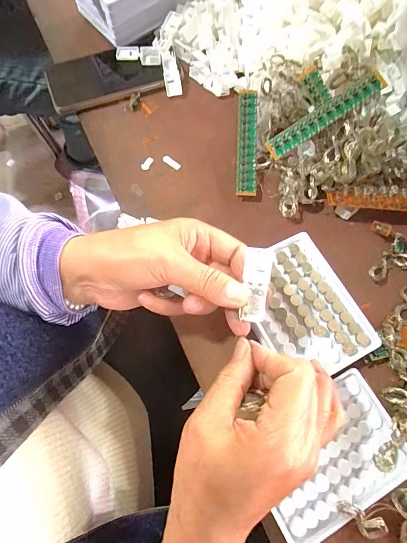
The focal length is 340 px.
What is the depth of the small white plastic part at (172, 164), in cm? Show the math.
Endpoints: (163, 157), (179, 169)
Actual size ≈ 2.4 cm
Size in the image = √((179 - 163)² + (169 - 157)²) = 20 px
Depth = focal length · actual size / size in the image = 340 · 2.4 / 20 = 40.8 cm
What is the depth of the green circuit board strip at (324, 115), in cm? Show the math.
Endpoints: (266, 148), (376, 75)
Actual size ≈ 13.5 cm
Size in the image = √((376 - 266)² + (148 - 75)²) = 132 px
Depth = focal length · actual size / size in the image = 340 · 13.5 / 132 = 34.8 cm
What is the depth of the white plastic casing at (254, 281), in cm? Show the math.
Endpoints: (260, 248), (250, 323)
Actual size ≈ 5.5 cm
Size in the image = √((260 - 250)² + (323 - 248)²) = 76 px
Depth = focal length · actual size / size in the image = 340 · 5.5 / 76 = 24.6 cm
